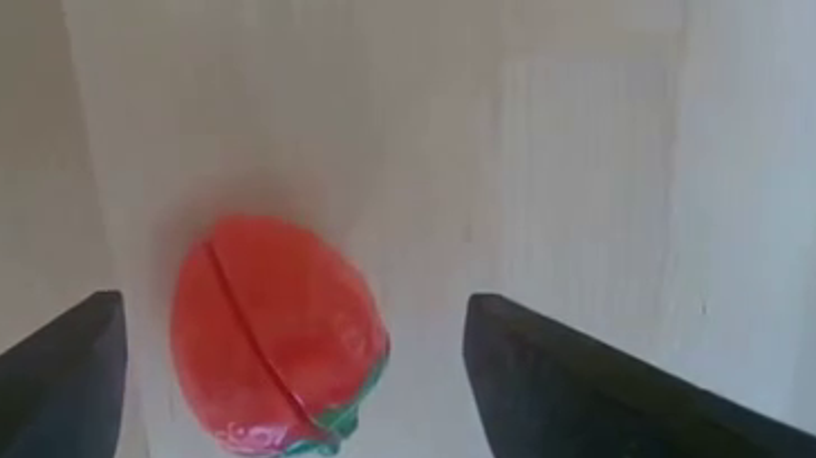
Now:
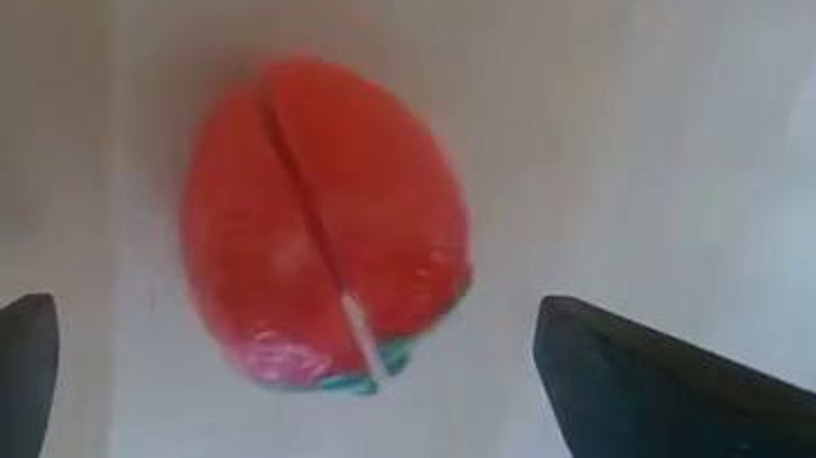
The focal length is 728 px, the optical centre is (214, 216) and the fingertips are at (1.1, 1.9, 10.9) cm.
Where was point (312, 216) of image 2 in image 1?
[247, 330]
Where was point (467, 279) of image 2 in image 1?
[384, 354]
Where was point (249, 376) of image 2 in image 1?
[237, 454]
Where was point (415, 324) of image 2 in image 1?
[350, 395]
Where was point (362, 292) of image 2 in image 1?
[298, 380]
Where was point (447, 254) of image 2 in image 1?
[362, 340]
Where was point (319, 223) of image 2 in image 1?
[259, 335]
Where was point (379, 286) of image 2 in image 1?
[311, 373]
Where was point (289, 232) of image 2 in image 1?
[238, 345]
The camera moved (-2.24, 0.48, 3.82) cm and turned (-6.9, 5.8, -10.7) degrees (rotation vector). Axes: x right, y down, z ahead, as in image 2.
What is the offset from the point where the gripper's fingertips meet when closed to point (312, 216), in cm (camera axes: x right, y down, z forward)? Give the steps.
In image 1: (247, 330)
Lens distortion: small
With the camera's turn undone = (247, 330) rotated by (6.9, -5.8, 10.7) degrees = (160, 239)
Parallax in x = 160 - 312 = -152 px
Pixels from centre = 160 - 214 = -54 px
Depth = (focal length · move right - pixels from centre · move ahead) / parallax = (728 · (-2.24) - (-54) · 3.82) / (-152) = (-1630.72 - (-206.28)) / (-152) = -1424.44 / (-152) = 9.4 cm
Right of the camera = (x - centre x) · depth / focal length = (312 - 214) · 9.4 / 728 = 1.3 cm
Down from the camera = (y - centre y) · depth / focal length = (216 - 216) · 9.4 / 728 = 0.0 cm
From the fingertips = (right, down, depth) - fingertips = (1.3, 0.0, 9.4) - (1.1, 1.9, 10.9) = (0.2, -1.9, -1.5) cm
If I closed now, would that point be between the fingertips? no
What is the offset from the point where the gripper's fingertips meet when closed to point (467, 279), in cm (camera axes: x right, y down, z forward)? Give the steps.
In image 1: (384, 354)
Lens distortion: small
With the camera's turn undone = (384, 354) rotated by (6.9, -5.8, 10.7) degrees = (287, 285)
Parallax in x = 287 - 467 = -180 px
Pixels from centre = 287 - 214 = 73 px
Depth = (focal length · move right - pixels from centre · move ahead) / parallax = (728 · (-2.24) - 73 · 3.82) / (-180) = (-1630.72 - 278.86) / (-180) = -1909.58 / (-180) = 10.6 cm
Right of the camera = (x - centre x) · depth / focal length = (467 - 214) · 10.6 / 728 = 3.7 cm
Down from the camera = (y - centre y) · depth / focal length = (279 - 216) · 10.6 / 728 = 0.9 cm
From the fingertips = (right, down, depth) - fingertips = (3.7, 0.9, 10.6) - (1.1, 1.9, 10.9) = (2.6, -1.0, -0.3) cm
If I closed now, would that point be between the fingertips? maybe
